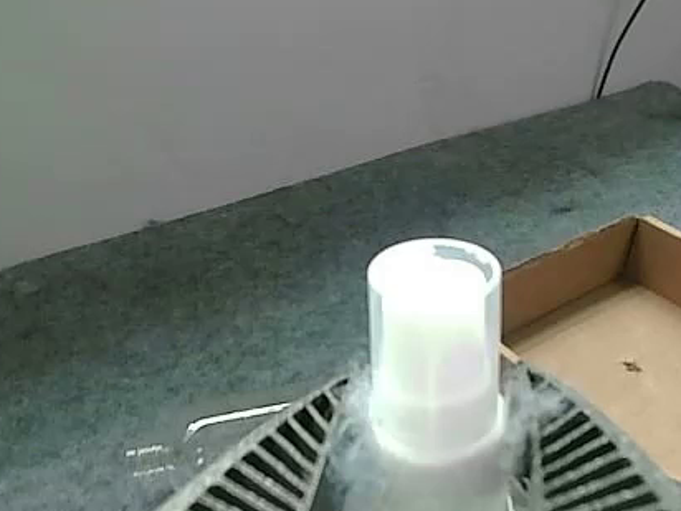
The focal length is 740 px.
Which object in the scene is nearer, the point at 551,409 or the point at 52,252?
the point at 551,409

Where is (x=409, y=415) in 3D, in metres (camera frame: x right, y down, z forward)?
(0.010, 0.024, 0.110)

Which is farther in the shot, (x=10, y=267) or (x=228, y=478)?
(x=10, y=267)

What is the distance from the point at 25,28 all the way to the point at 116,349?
176 millimetres

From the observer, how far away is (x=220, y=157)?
51.6 centimetres

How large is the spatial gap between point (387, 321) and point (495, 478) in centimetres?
3.2

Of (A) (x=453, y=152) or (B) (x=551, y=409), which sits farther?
(A) (x=453, y=152)

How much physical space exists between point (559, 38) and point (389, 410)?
0.584m

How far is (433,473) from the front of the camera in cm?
11.2

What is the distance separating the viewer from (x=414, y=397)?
0.108 meters

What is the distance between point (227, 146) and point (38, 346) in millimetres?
179

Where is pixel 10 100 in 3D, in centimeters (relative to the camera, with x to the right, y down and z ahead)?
(-17.9, -8.5, 42.8)

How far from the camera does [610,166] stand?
59.0cm

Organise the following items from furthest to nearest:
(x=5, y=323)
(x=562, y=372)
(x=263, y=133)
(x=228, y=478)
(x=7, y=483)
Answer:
(x=263, y=133) → (x=5, y=323) → (x=562, y=372) → (x=7, y=483) → (x=228, y=478)

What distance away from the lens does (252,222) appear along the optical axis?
0.522 m

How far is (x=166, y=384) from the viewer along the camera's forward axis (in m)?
0.388

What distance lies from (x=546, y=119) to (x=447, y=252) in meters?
0.597

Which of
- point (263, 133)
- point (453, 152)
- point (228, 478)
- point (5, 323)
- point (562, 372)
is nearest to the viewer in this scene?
point (228, 478)

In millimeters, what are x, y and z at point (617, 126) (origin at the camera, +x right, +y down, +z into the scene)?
(248, -116, 656)

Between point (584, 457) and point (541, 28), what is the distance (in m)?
0.568

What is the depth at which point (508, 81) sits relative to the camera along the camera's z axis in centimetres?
62.1

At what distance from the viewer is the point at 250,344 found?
0.412 metres

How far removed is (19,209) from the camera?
0.460 meters
